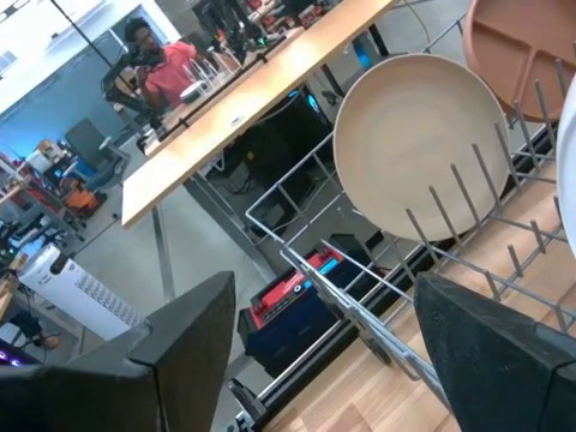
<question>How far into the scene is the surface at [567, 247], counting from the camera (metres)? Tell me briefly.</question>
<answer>0.38 m.</answer>
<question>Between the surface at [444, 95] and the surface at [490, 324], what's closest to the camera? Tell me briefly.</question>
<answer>the surface at [490, 324]</answer>
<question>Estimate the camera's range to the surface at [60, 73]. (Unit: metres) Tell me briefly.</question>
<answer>4.04 m from the camera.</answer>
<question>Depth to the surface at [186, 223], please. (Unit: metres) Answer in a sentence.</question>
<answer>It's about 3.38 m away.</answer>
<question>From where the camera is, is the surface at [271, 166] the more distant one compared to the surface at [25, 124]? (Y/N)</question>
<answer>N.</answer>
